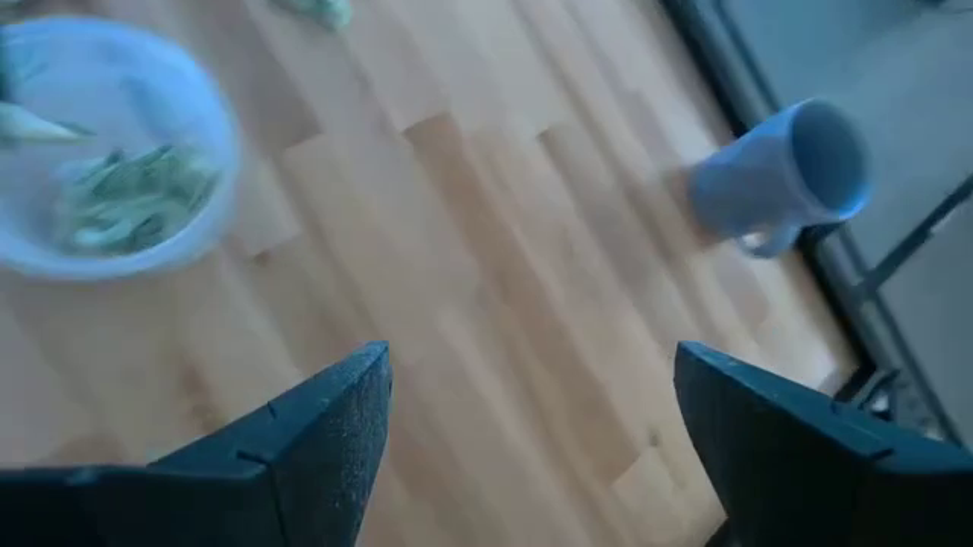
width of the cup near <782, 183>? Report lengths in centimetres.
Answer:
7.8 centimetres.
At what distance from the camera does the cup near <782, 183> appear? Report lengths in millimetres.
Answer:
335 millimetres.
